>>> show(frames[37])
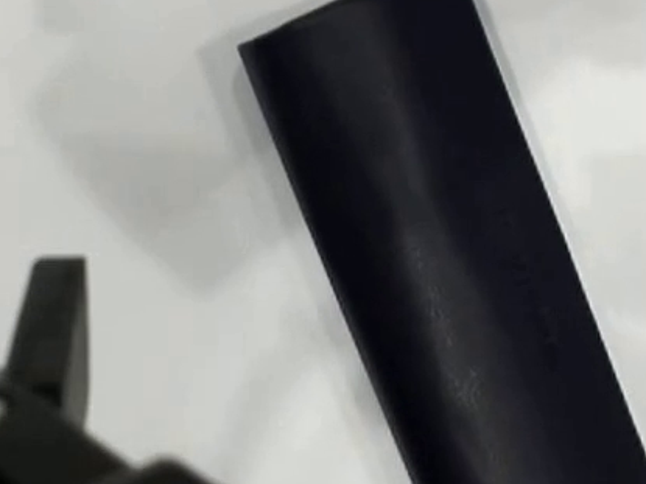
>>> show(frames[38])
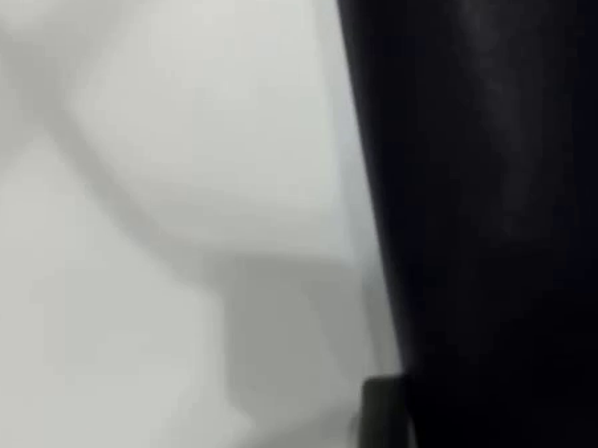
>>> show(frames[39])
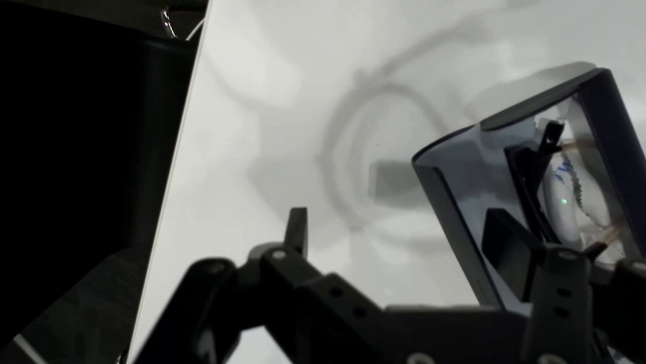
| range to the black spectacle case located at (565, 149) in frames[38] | 0.133 m |
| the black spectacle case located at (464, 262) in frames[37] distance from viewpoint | 0.285 m |
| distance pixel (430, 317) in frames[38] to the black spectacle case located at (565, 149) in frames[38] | 0.032 m |
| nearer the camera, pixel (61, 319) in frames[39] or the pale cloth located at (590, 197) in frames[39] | the pale cloth located at (590, 197) in frames[39] |
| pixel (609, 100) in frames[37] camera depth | 0.310 m |
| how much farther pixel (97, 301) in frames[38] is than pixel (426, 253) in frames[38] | 0.049 m |
